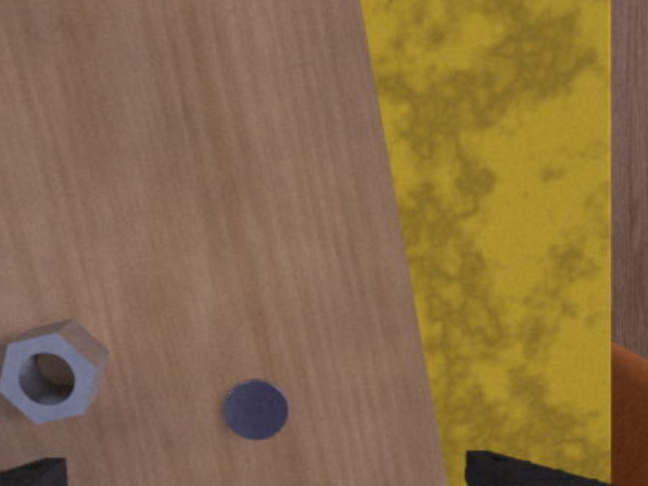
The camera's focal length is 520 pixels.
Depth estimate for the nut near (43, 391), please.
19 cm
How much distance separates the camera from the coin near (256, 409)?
21 cm
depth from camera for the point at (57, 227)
19 cm
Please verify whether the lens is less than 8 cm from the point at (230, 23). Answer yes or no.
No
